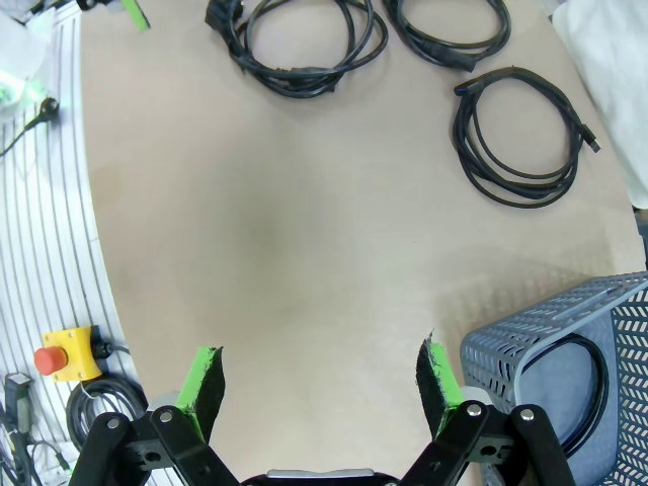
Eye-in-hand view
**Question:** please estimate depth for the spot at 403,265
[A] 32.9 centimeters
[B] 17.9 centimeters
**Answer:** [A] 32.9 centimeters

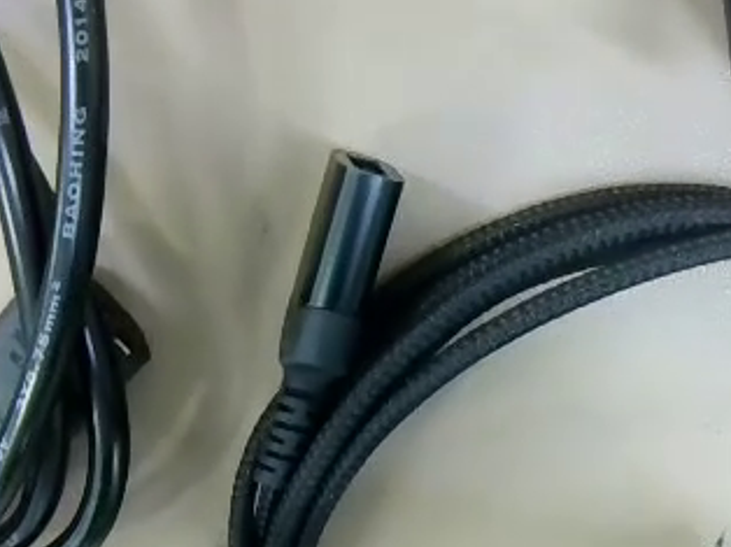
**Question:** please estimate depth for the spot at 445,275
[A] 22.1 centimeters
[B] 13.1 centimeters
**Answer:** [B] 13.1 centimeters

